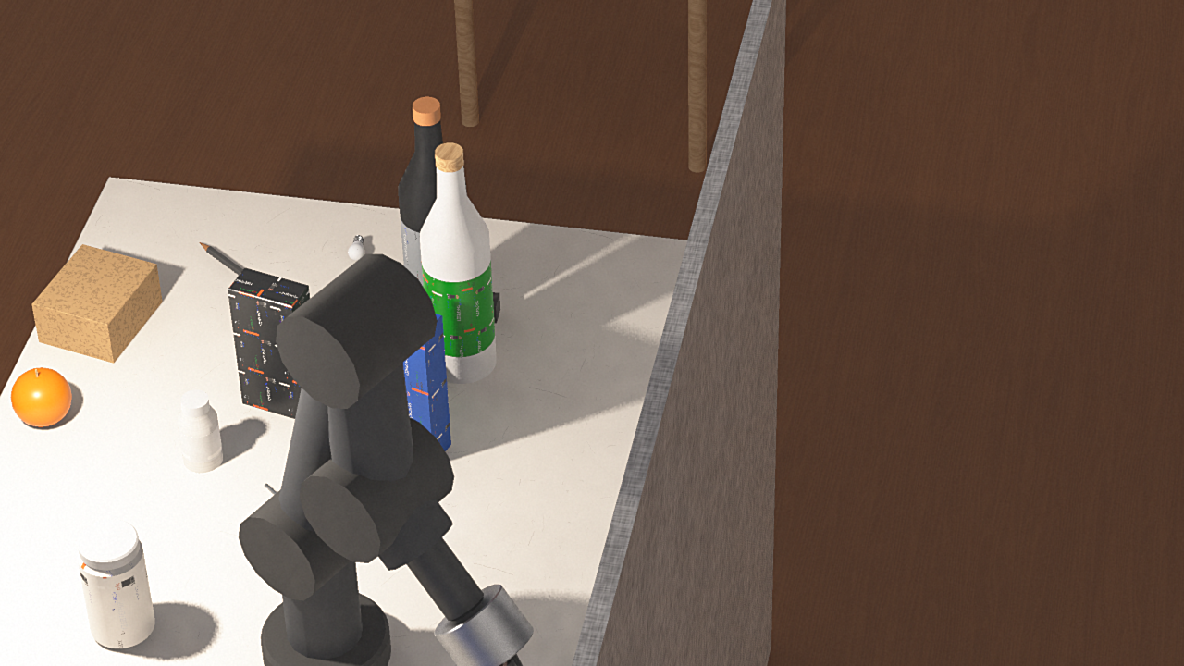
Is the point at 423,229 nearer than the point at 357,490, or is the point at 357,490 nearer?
the point at 357,490

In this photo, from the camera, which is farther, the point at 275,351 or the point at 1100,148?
the point at 1100,148

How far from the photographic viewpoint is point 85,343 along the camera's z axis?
3.571 m

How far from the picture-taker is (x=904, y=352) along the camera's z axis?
4.590 m

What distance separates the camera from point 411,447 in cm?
294.1

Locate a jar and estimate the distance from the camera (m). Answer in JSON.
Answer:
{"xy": [115, 584], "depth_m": 3.174}

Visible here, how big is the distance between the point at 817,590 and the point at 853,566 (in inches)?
2.65

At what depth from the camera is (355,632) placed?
318.3 centimetres

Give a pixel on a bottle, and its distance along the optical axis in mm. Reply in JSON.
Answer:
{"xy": [459, 272], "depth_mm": 3427}

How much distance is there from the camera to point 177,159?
16.302ft

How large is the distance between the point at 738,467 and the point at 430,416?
1.223 feet

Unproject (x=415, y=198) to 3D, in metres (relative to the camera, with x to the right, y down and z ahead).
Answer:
(-0.194, -0.148, 3.475)

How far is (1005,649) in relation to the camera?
4.148m

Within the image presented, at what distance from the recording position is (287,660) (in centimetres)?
317.8

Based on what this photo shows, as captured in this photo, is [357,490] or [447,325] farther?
[447,325]

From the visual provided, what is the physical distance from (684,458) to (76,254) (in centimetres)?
91.4

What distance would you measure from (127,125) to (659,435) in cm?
236.2

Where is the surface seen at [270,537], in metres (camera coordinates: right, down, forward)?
(-0.312, 0.199, 3.061)

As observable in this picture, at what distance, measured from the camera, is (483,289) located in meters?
3.462
